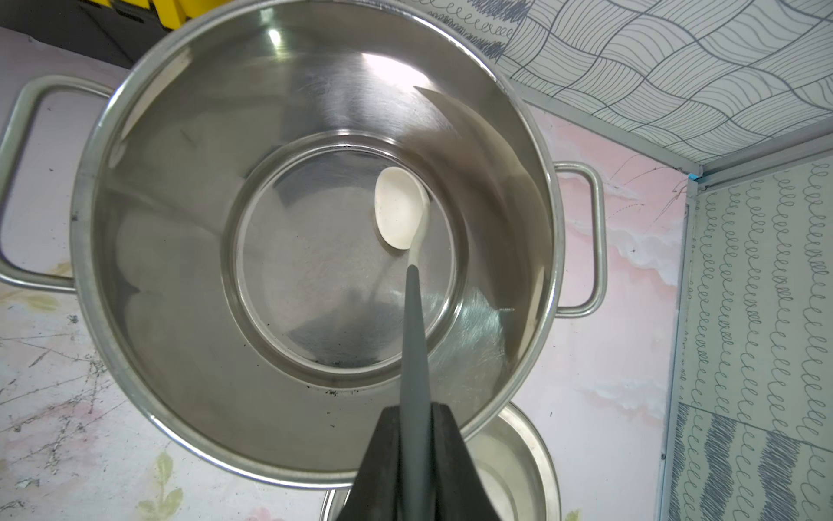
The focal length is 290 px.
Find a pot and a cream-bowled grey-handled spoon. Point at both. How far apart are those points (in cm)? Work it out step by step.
Pot: at (238, 283), depth ≈ 29.2 cm
Cream-bowled grey-handled spoon: at (403, 205), depth ≈ 29.1 cm
Difference in the image plane ≈ 18.1 cm
Depth difference = 29.2 − 29.1 = 0.1 cm
Distance = √(difference in the image plane² + depth difference²) = √(18.1² + 0.1²) = 18.1 cm
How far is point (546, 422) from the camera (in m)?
0.350
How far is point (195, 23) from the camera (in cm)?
15.8
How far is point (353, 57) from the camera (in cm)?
21.9
